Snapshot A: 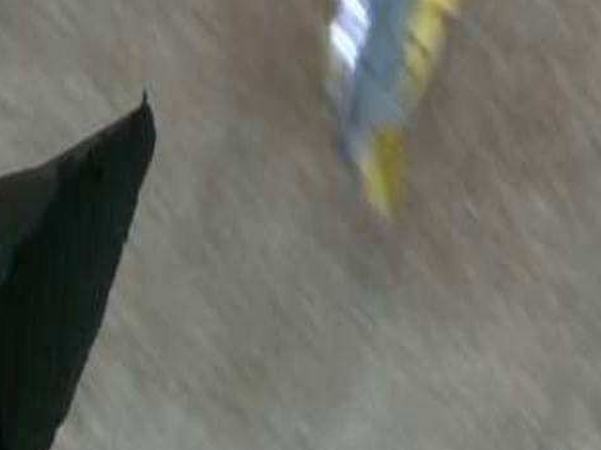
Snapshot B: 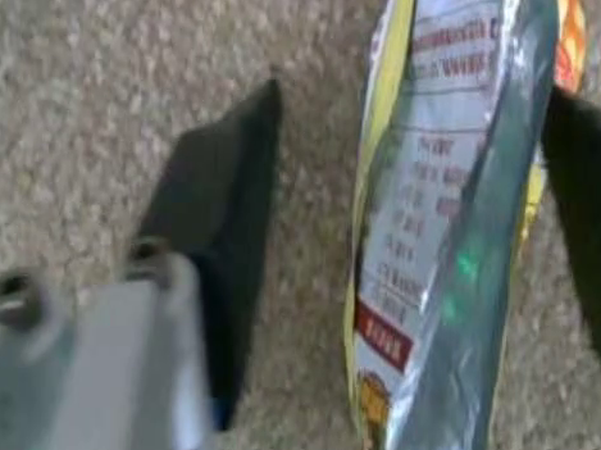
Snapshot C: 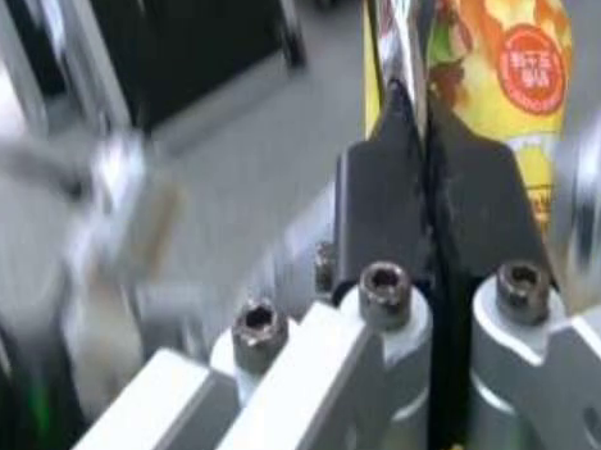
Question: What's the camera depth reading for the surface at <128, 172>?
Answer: 258 millimetres from the camera.

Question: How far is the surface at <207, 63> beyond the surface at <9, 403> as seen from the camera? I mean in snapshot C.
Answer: Something like 1123 millimetres.

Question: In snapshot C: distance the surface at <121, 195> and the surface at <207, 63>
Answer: 1154 millimetres

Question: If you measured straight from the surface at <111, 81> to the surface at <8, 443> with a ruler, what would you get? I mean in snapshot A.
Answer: Approximately 119 millimetres.

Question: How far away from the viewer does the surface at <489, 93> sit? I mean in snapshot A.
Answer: I'd estimate 187 millimetres.

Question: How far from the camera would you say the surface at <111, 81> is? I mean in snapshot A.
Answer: The surface at <111, 81> sits about 187 millimetres away.

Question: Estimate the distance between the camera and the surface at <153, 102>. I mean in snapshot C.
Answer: Looks like 1346 millimetres.

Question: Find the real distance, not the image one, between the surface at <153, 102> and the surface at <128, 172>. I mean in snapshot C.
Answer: About 1129 millimetres, straight-line.

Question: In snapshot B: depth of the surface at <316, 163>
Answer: I'd estimate 136 millimetres.

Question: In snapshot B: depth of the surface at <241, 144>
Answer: 99 millimetres, roughly.

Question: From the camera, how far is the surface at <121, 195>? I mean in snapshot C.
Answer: Close to 255 millimetres.

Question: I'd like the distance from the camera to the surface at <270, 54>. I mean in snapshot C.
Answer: Looks like 1432 millimetres.

